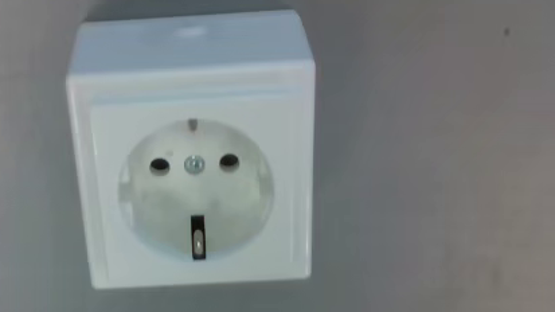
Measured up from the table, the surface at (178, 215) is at 37 mm.
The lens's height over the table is 237 mm.
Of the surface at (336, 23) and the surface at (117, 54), the surface at (336, 23) is lower.
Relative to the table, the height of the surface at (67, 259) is 0 mm.
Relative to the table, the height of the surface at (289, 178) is 49 mm.
